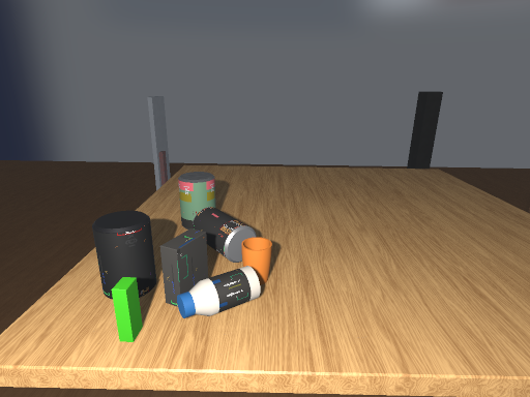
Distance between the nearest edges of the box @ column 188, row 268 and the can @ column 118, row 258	3.5 cm
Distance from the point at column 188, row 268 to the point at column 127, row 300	9.5 cm
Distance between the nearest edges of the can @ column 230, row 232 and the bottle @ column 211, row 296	6.4 cm
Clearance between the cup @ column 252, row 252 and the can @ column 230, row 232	3.1 cm
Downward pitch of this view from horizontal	19°
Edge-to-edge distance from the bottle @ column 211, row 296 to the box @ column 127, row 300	4.5 cm
